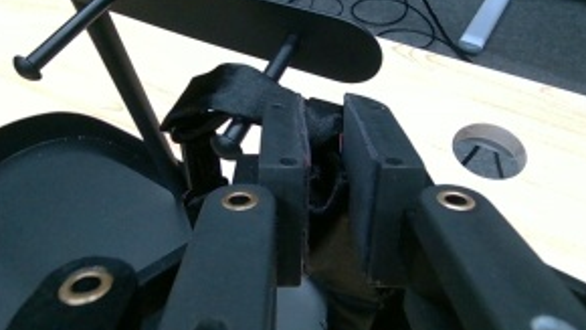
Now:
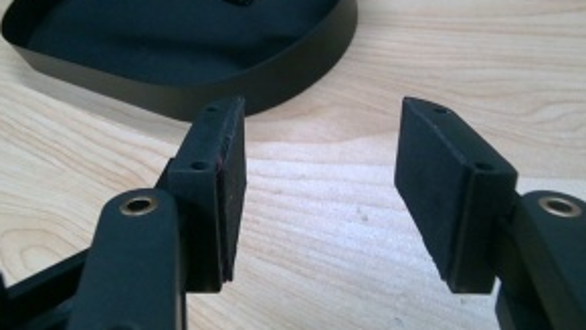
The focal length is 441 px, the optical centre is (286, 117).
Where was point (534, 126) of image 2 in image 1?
out of view
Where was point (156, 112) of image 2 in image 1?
out of view
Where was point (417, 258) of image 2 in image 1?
out of view
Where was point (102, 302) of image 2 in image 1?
on the gripper
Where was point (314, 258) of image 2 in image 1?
out of view
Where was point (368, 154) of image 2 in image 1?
out of view
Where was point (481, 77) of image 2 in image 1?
out of view
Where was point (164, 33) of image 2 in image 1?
hidden
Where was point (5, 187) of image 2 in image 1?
out of view
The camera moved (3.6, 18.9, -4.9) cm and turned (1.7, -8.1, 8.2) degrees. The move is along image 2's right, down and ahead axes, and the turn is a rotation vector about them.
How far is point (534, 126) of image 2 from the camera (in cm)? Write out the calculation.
In image 1: out of view, so can't triangulate
Depth by eye ~ 18.4 cm
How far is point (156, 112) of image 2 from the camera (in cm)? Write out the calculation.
In image 1: out of view, so can't triangulate
Depth by eye ~ 25.6 cm
